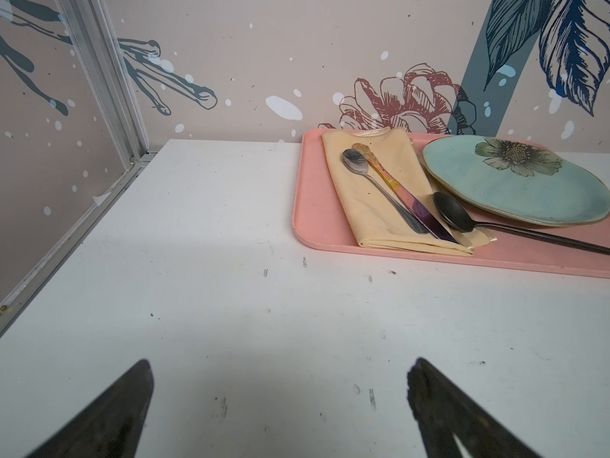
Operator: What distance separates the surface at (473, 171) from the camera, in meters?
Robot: I'd estimate 0.38 m.
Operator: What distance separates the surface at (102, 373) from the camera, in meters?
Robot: I'd estimate 0.17 m.
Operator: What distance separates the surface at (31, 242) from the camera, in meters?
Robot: I'd estimate 0.27 m.
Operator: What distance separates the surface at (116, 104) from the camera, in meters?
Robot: I'd estimate 0.38 m.
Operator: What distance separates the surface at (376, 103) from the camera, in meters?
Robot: I'd estimate 0.44 m.
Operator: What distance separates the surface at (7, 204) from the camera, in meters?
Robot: I'd estimate 0.25 m.
